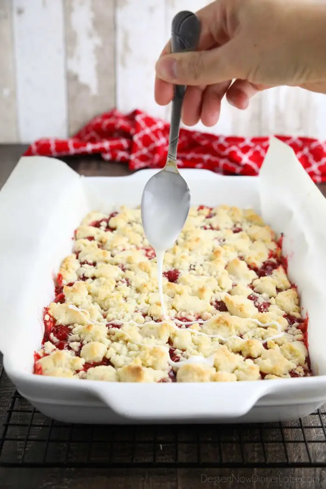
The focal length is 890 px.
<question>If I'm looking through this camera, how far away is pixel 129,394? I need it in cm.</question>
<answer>54.0 centimetres</answer>
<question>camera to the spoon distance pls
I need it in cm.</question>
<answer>70.6 centimetres</answer>
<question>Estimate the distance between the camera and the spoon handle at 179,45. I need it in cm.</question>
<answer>62.6 centimetres</answer>
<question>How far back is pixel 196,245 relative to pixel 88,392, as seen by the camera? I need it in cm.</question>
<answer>21.9 centimetres</answer>
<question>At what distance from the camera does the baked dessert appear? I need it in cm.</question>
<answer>68.4 centimetres</answer>
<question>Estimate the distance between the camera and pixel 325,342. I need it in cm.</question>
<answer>62.2 centimetres</answer>
